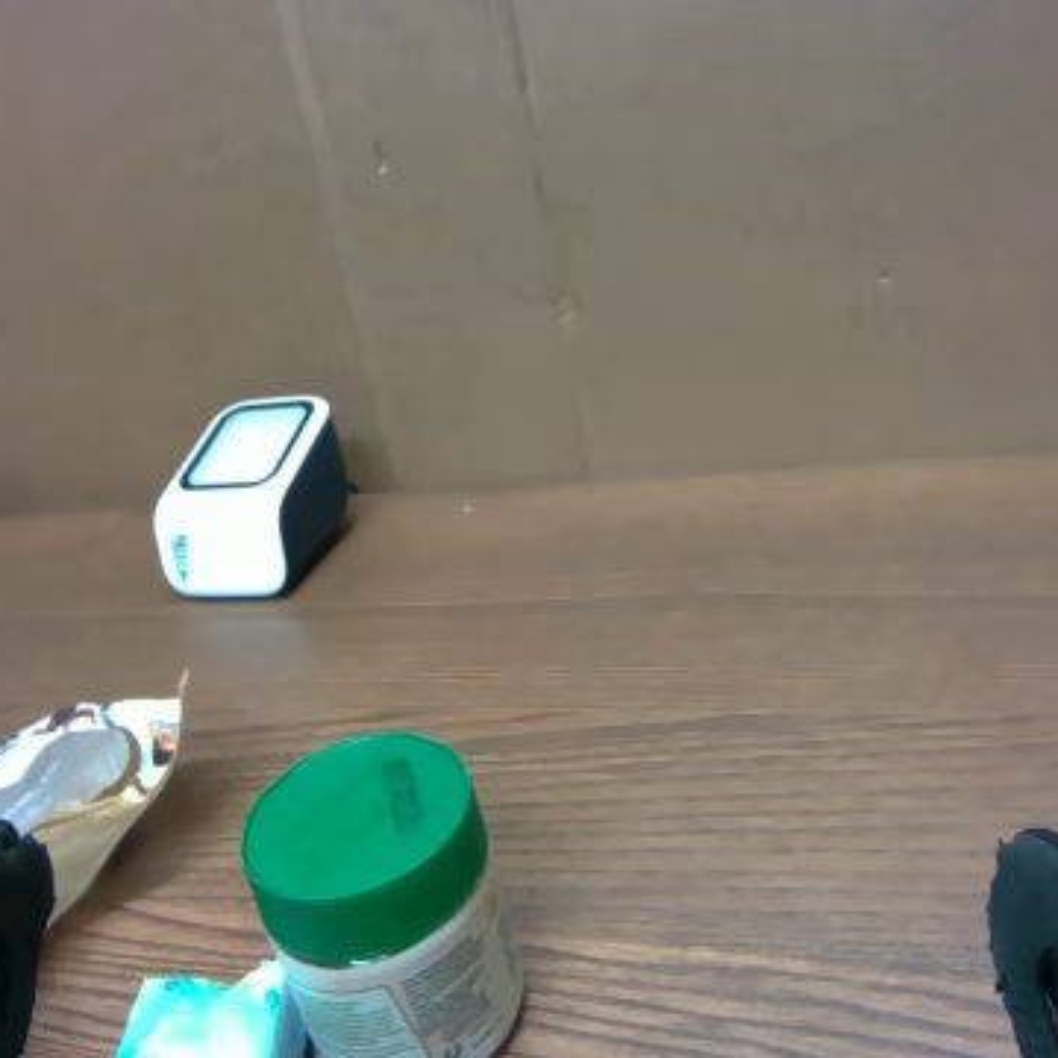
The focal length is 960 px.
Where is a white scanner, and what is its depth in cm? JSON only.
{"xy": [245, 492], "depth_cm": 57.1}
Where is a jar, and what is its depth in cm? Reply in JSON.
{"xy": [368, 880], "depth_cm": 24.1}
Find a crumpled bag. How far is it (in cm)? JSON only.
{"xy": [63, 792], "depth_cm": 35.3}
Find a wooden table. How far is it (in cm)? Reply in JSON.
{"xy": [933, 677], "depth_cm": 40.5}
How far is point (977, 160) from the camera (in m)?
0.518
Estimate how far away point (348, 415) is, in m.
0.691
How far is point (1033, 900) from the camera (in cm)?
8.8
